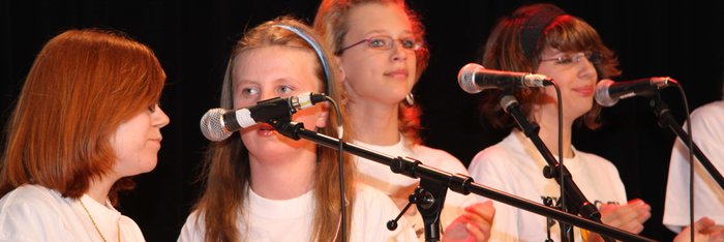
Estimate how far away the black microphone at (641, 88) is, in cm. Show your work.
Edge pixels: (595, 89), (677, 84)
True span across the view ~ 24.3 cm
Span in pixels = sqrt((677 - 595)**2 + (89 - 84)**2) = 82 px
Focal length ~ 1970 px
Distance = focal length * true span / span in pixels = 1970 * 24.3 / 82 = 583.8 cm
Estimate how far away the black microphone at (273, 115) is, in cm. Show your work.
Edge pixels: (199, 121), (329, 99)
True span across the view ~ 29.8 cm
Span in pixels = sqrt((329 - 199)**2 + (121 - 99)**2) = 132 px
Distance = focal length * true span / span in pixels = 1970 * 29.8 / 132 = 444.7 cm
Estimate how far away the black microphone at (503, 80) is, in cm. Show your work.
Edge pixels: (461, 88), (553, 80)
True span across the view ~ 24.8 cm
Span in pixels = sqrt((553 - 461)**2 + (88 - 80)**2) = 92 px
Distance = focal length * true span / span in pixels = 1970 * 24.8 / 92 = 531.0 cm
